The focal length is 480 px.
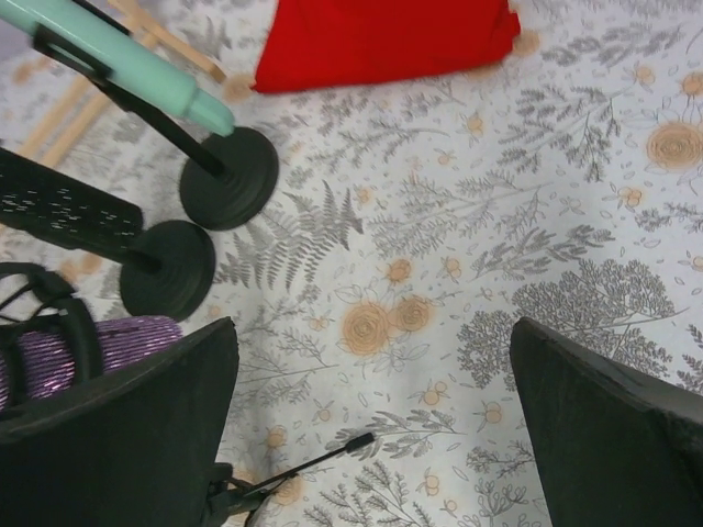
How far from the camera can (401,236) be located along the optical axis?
409 mm

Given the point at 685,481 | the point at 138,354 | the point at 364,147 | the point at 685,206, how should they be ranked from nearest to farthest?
the point at 685,481 < the point at 138,354 < the point at 685,206 < the point at 364,147

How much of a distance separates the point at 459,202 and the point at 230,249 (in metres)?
0.225

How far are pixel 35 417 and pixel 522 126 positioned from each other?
0.402m

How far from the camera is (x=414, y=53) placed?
43.1 centimetres

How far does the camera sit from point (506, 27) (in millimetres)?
398

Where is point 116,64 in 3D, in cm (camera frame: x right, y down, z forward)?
(-15.4, -13.1, 31.9)

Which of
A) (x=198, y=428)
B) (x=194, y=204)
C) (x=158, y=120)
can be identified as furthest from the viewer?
(x=194, y=204)

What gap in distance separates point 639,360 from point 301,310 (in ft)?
0.876

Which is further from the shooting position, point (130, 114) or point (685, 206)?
point (130, 114)

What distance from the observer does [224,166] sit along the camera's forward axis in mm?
475

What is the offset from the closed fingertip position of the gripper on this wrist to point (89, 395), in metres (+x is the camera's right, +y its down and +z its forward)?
(-0.055, 0.004, -0.061)

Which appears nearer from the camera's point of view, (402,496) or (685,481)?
(685,481)

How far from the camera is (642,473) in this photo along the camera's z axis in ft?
0.238

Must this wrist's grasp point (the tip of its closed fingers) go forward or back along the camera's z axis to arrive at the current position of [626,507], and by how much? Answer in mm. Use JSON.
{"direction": "back", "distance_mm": 72}

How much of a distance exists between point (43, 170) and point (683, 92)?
1.518 feet

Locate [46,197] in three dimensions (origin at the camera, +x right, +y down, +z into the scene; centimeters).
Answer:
(-19.2, -4.2, 30.8)

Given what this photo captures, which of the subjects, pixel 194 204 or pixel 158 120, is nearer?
pixel 158 120

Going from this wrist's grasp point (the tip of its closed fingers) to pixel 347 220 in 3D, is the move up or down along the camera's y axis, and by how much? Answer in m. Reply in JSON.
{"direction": "up", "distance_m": 0.059}

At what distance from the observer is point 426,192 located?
0.412 m

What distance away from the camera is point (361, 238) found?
42.2 centimetres

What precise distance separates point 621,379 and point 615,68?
0.385 meters

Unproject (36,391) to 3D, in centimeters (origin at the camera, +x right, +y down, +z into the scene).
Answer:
(-13.9, 5.7, 21.5)

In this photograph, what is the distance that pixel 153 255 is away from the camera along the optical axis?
18.77 inches

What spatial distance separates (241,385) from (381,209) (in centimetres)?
20.0

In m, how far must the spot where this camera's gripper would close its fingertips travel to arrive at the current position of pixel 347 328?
0.255

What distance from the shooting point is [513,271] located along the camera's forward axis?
0.365 m
